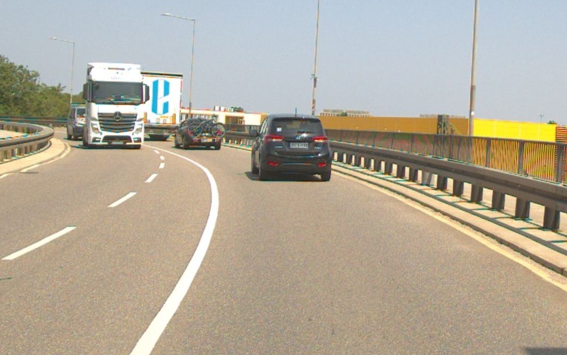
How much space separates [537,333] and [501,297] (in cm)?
128

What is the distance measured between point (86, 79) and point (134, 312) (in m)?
39.5

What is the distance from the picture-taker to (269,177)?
22702mm

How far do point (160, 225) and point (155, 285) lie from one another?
14.9 feet

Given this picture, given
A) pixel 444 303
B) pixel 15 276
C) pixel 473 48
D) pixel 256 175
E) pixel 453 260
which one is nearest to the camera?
pixel 444 303

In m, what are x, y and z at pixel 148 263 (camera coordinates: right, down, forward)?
(-1.37, 0.83, 9.78)

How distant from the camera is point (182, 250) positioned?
1067 centimetres

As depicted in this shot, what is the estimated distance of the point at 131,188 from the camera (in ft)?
63.5

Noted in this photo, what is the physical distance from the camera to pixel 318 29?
47.7m

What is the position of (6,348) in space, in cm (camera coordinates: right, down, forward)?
(-178, 105, 629)

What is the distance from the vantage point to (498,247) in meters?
11.1

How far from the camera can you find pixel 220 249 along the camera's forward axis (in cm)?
1089

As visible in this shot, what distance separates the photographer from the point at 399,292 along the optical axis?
8.20 m

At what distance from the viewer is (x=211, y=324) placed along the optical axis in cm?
698

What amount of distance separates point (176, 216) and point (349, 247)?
156 inches

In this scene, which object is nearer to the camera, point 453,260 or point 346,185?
point 453,260

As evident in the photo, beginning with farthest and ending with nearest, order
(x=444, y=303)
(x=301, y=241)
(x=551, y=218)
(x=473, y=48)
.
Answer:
(x=473, y=48) → (x=551, y=218) → (x=301, y=241) → (x=444, y=303)

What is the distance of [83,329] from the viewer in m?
6.83

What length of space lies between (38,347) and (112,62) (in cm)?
4019

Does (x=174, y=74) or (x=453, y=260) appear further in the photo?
(x=174, y=74)

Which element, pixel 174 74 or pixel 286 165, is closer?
pixel 286 165

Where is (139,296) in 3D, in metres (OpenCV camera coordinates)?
(-1.21, 0.95, 8.12)

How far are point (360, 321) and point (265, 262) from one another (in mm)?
2942
